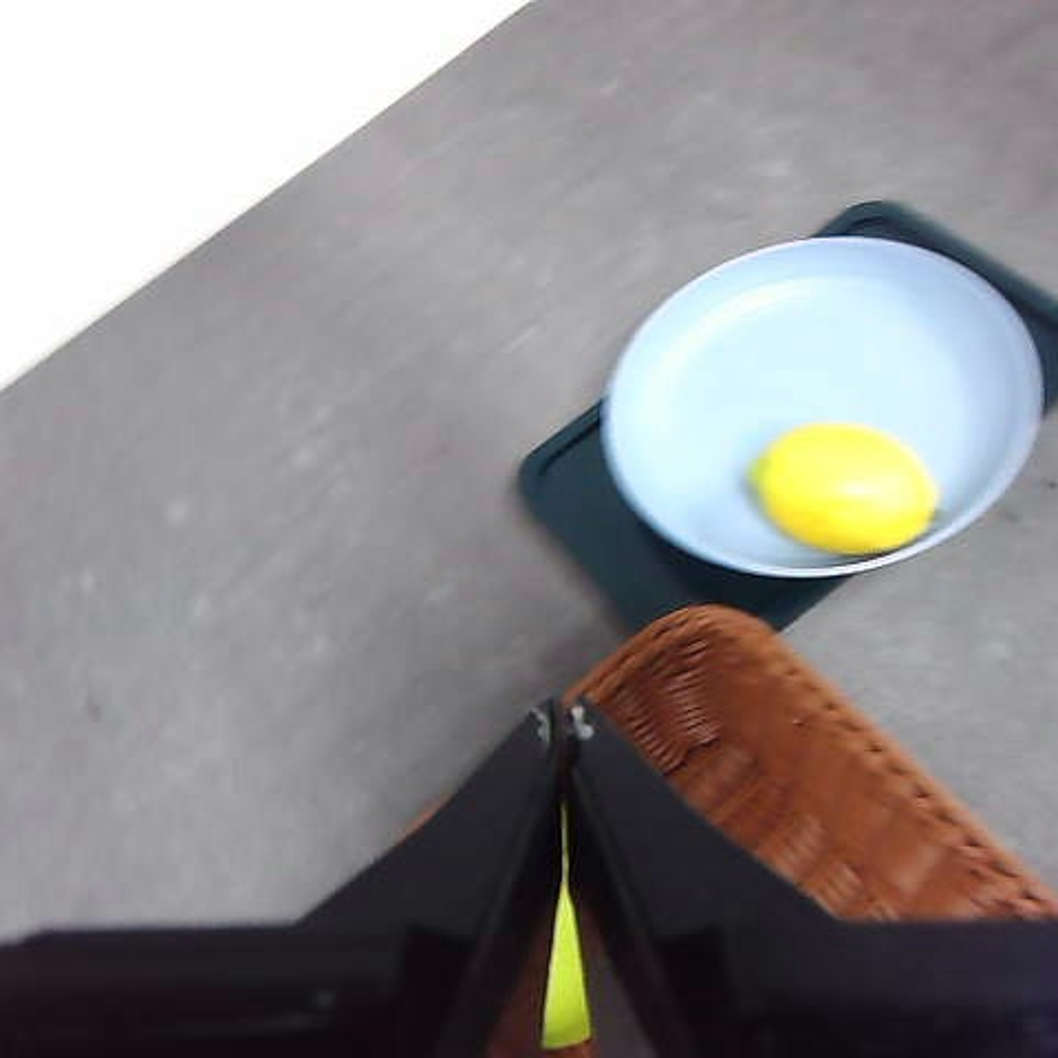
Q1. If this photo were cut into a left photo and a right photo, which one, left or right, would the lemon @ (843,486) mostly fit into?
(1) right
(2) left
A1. 1

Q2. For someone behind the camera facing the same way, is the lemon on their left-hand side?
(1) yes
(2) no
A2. 2

